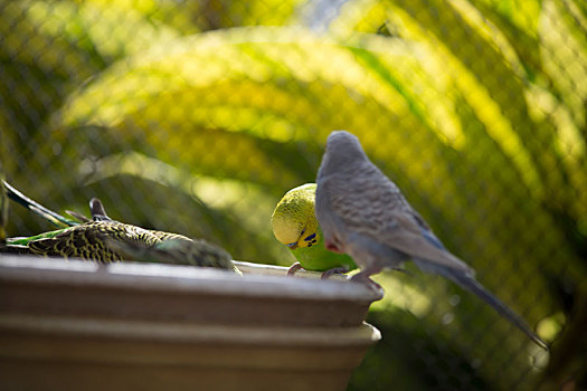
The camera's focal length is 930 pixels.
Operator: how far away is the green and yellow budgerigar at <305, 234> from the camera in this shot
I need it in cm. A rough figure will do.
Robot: 56
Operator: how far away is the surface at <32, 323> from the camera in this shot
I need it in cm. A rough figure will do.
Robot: 34
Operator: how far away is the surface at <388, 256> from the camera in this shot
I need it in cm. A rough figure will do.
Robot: 44
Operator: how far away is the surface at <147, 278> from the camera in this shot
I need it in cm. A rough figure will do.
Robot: 34
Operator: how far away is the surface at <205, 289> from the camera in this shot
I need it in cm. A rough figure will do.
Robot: 35
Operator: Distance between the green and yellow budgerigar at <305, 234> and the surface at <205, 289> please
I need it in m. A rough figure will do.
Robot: 0.21
